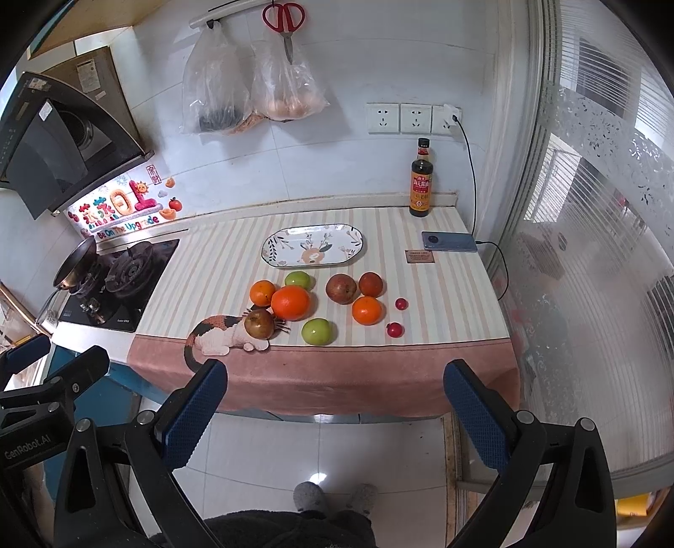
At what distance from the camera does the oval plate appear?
About 71.0 centimeters.
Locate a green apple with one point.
(317, 331)
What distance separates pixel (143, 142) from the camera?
About 58.3 centimeters.
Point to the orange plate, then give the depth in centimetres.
Orange plate not visible.
